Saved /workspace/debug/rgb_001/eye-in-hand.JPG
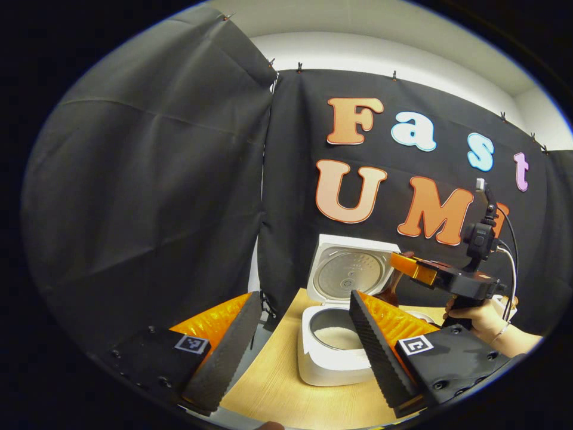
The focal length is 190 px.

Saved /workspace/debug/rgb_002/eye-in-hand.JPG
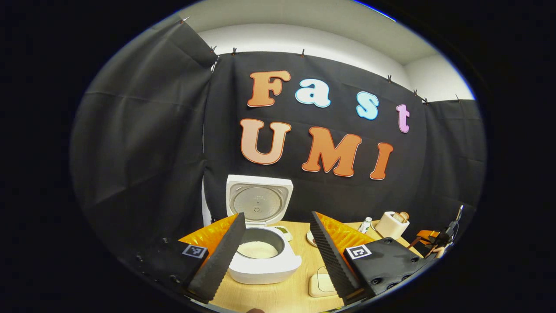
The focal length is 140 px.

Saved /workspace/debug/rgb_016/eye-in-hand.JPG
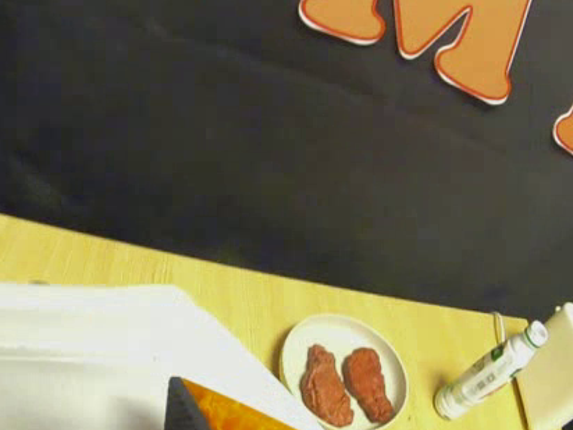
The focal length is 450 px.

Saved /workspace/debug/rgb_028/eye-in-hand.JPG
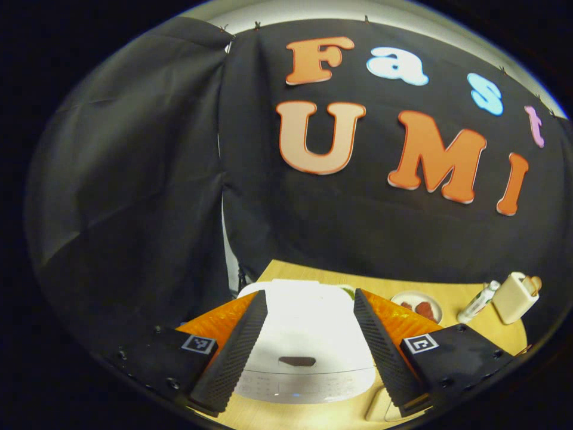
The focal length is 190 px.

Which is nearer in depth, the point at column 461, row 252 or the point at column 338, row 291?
The point at column 338, row 291, I think.

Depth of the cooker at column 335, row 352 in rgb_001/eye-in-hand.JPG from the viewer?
The camera is 32.1 centimetres from the cooker at column 335, row 352 in rgb_001/eye-in-hand.JPG.

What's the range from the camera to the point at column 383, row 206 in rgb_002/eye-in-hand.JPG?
Close to 82.0 centimetres.

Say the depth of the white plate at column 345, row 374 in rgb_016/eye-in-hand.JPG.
About 57.1 centimetres from the camera.

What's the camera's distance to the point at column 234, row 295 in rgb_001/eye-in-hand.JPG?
The depth is 90.1 centimetres.

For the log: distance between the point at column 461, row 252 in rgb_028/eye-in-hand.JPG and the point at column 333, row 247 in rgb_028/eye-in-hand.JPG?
Roughly 57.3 centimetres in a straight line.

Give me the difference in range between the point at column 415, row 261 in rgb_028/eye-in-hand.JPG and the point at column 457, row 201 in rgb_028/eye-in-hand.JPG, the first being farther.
Looks like 15.4 centimetres.

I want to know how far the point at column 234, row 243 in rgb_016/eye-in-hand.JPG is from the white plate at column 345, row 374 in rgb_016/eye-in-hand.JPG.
About 30.8 centimetres.

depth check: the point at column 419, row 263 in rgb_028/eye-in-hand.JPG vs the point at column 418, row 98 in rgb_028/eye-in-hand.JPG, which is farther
The point at column 419, row 263 in rgb_028/eye-in-hand.JPG lies farther out.

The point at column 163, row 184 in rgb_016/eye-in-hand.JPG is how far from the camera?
Looks like 65.7 centimetres.

